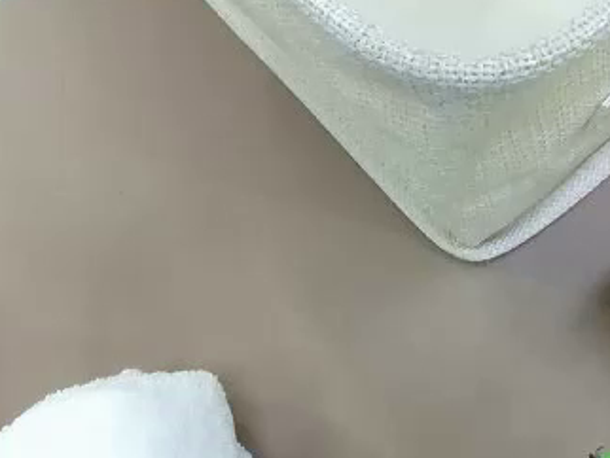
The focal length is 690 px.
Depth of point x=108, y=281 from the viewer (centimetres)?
Looks like 28.0 centimetres.
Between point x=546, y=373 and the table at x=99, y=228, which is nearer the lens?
Point x=546, y=373 is in front.
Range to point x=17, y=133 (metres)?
0.309 metres or so.
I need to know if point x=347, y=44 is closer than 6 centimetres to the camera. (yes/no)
no
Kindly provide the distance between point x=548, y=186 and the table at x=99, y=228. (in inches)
Best guess: 7.2 inches.
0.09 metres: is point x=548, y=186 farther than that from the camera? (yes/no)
yes
